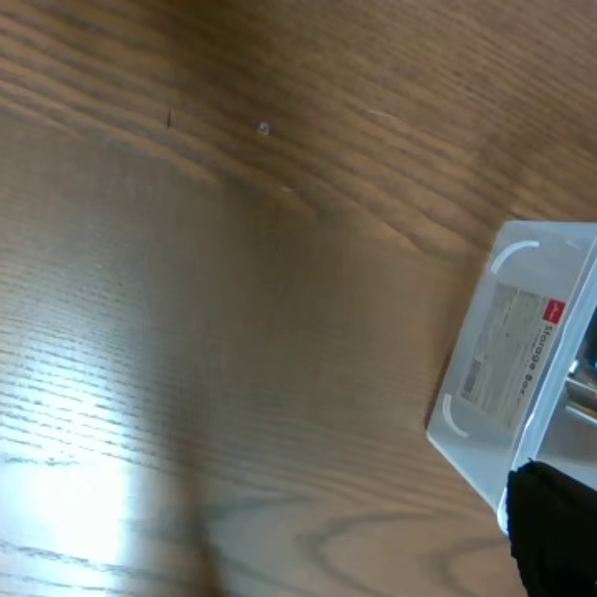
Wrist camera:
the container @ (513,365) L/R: right
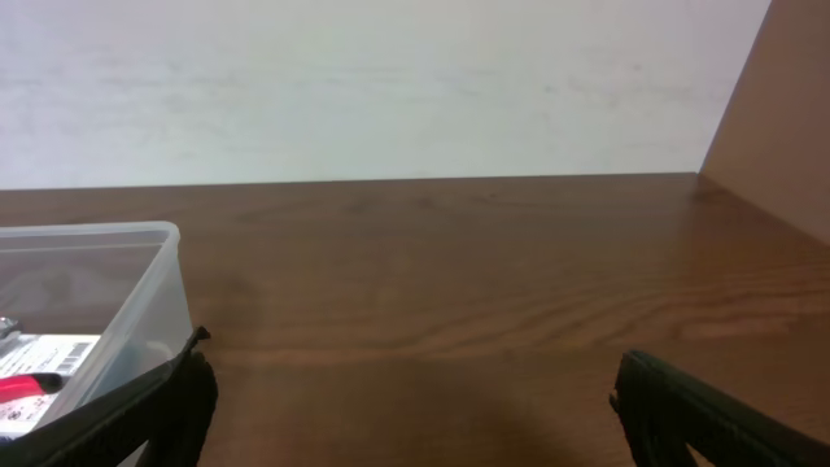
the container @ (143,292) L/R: left
